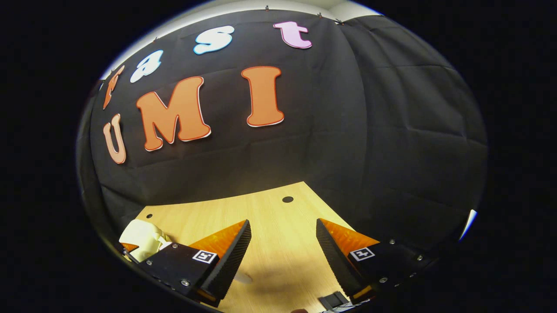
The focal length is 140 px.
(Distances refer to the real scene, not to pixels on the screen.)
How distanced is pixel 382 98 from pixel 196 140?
888mm

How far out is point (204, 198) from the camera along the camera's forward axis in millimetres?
637

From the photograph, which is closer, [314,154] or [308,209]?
[308,209]

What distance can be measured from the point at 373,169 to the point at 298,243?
1.914 ft

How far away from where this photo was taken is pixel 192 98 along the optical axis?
431 millimetres

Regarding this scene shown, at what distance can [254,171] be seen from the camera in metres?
0.66

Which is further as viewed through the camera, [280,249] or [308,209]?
[308,209]

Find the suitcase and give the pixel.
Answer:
(139, 237)

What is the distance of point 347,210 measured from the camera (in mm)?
802

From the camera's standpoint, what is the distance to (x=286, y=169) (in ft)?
2.33

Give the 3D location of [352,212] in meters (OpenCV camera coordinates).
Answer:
(0.502, 0.401, 0.795)

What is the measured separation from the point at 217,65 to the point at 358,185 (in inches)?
39.79

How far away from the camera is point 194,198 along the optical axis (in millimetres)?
620

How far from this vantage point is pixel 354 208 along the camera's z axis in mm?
782

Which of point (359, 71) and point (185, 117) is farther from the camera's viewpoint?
point (359, 71)

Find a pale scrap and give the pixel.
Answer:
(243, 278)

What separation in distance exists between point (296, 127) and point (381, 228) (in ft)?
2.80

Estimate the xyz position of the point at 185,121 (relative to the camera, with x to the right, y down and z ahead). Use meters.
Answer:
(-0.381, -0.182, 0.459)

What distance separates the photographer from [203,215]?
54.0 centimetres
